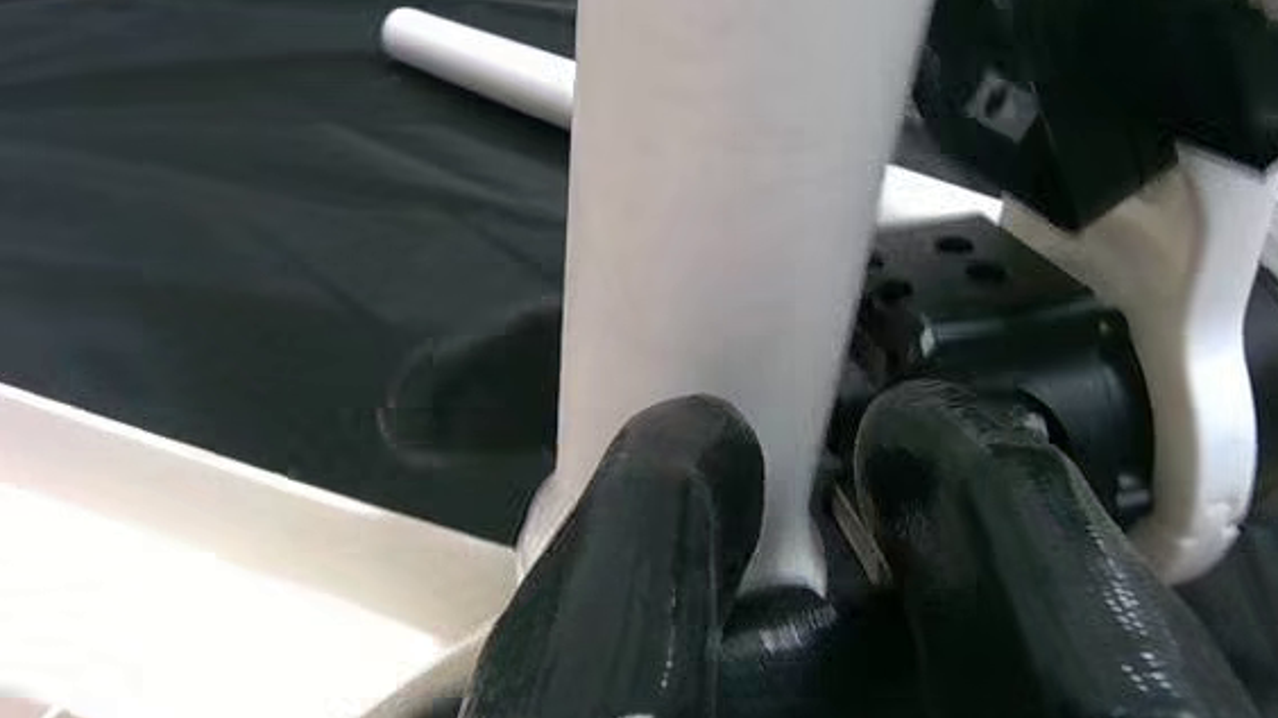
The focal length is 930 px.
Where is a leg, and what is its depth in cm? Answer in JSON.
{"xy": [744, 125], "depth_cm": 8.6}
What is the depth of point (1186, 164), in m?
0.11
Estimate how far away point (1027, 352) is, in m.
0.12
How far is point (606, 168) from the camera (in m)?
0.09
